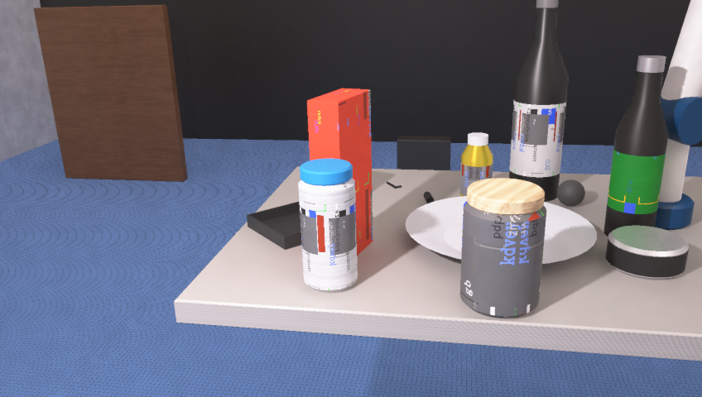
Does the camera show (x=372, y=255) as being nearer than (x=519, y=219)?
No

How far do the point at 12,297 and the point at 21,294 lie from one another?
0.028 m

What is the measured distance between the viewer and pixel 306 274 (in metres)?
0.674

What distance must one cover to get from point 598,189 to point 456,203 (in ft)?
0.862

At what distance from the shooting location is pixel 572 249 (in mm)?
729

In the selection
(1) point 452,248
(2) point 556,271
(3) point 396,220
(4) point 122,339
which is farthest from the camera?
(4) point 122,339

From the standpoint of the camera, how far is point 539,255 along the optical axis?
1.958 ft

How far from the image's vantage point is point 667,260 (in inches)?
26.30

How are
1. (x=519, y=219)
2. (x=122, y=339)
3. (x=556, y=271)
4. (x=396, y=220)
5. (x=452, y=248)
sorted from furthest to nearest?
1. (x=122, y=339)
2. (x=396, y=220)
3. (x=452, y=248)
4. (x=556, y=271)
5. (x=519, y=219)

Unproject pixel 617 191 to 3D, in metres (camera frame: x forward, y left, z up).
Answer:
(0.770, -0.339, 0.009)

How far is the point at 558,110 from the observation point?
0.888m

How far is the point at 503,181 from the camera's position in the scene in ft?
2.047

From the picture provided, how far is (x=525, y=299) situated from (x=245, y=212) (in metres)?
2.275

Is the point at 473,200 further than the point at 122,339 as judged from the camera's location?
No

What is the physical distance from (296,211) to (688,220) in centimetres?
54.1

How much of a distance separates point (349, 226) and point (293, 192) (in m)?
0.368

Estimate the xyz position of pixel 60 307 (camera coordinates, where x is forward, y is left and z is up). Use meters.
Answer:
(1.988, 0.954, -0.357)

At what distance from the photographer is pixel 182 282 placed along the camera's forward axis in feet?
7.001

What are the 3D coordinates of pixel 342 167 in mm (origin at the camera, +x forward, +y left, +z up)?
(639, 9, 33)

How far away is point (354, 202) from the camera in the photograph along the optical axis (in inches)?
25.83

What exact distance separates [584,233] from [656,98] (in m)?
0.183

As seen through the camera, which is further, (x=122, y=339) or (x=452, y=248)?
(x=122, y=339)

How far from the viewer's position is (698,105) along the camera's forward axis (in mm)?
764
